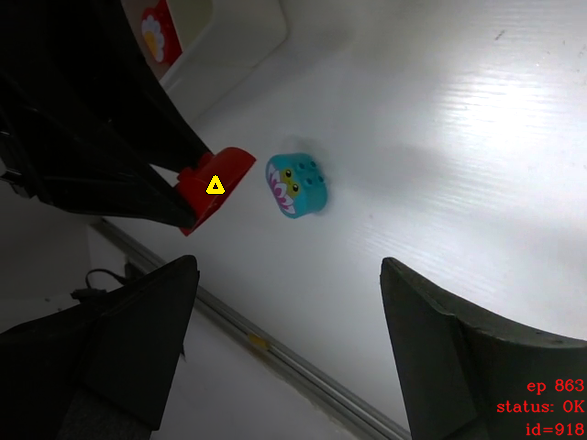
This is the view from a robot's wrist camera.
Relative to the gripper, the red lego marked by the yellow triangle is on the left.
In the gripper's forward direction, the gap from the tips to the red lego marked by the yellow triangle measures 44 millimetres.
